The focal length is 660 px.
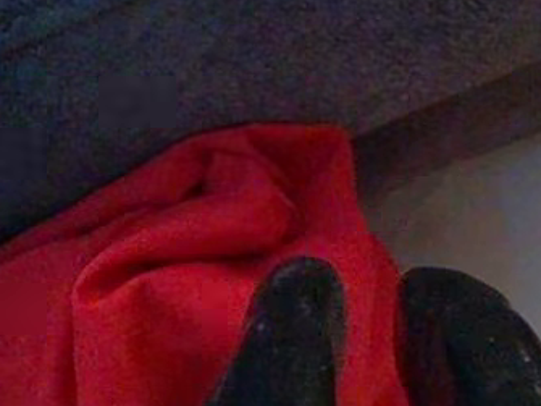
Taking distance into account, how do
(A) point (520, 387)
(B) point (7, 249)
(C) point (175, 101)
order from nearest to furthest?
(A) point (520, 387) < (C) point (175, 101) < (B) point (7, 249)

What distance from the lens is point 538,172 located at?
0.451m

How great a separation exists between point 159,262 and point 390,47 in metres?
0.086

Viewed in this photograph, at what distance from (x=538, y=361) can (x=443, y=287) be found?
0.066 feet

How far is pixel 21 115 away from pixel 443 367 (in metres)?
0.130

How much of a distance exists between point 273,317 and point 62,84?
0.107 m

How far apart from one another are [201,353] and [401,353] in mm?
72

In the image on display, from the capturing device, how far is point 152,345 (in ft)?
0.506

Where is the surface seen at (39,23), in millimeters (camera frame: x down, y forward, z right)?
(-38, 146, -50)

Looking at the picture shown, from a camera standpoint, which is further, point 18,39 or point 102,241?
point 102,241

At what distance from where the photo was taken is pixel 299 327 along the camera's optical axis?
0.240 ft

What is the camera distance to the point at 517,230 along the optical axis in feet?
1.448

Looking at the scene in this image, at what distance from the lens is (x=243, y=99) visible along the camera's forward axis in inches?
7.09

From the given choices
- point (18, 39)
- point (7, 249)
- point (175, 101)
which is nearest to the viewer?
point (18, 39)

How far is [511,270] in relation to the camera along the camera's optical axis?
1.421 feet

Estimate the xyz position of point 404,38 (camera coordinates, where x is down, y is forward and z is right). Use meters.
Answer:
(-0.045, 0.180, 0.037)

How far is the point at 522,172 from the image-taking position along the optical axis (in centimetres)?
45.4

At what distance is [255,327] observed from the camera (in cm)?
7.6

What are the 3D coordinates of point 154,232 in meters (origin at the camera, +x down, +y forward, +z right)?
(0.008, 0.165, -0.029)

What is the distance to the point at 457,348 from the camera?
0.070 metres

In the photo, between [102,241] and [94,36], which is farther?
[102,241]

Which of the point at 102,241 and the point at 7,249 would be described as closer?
the point at 102,241
